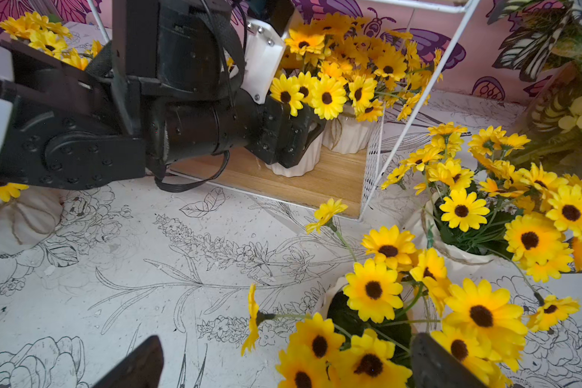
Measured from the camera, the sunflower pot at pixel column 17, row 223 is 29.5 cm away.
The lateral move that lines the hand up with the sunflower pot at pixel column 17, row 223 is 31.9 cm left.
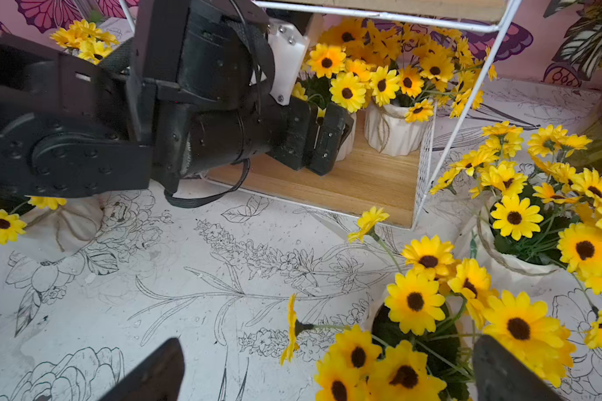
Measured from the camera, the sunflower pot at pixel column 60, row 231 is 33.9 cm away.
The lateral move that lines the hand up with the sunflower pot at pixel column 60, row 231 is 31.1 cm left.
